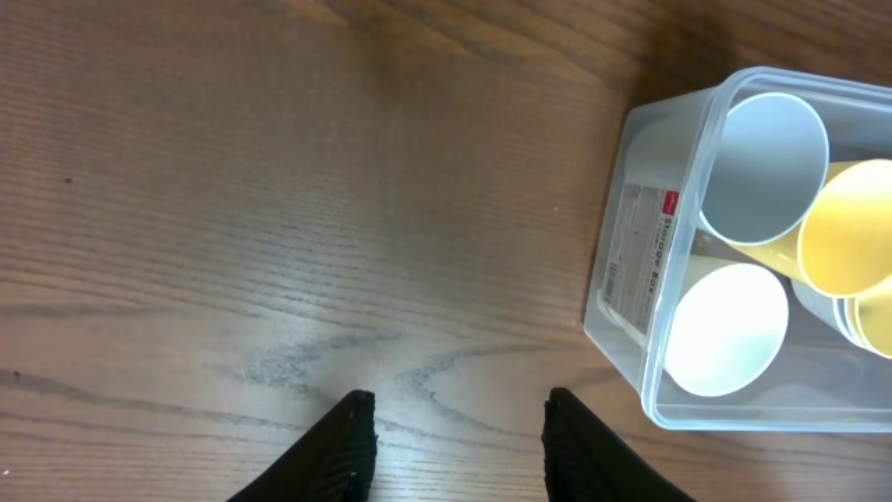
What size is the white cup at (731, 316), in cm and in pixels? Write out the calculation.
Real span ≈ 7.6 cm
Edge pixels: (711, 397), (744, 264)
Span in the image = √((744 − 711)² + (397 − 264)²) = 137 px
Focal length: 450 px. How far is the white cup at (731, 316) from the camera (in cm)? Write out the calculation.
Distance = focal length × real span ÷ span in the image = 450 × 7.6 ÷ 137 = 25.0 cm
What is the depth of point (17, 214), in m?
0.244
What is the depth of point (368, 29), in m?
0.256
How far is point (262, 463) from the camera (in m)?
0.306
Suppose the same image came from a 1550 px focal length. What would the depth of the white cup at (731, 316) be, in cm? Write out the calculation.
Distance = focal length × real span ÷ span in the image = 1550 × 7.6 ÷ 137 = 86.0 cm
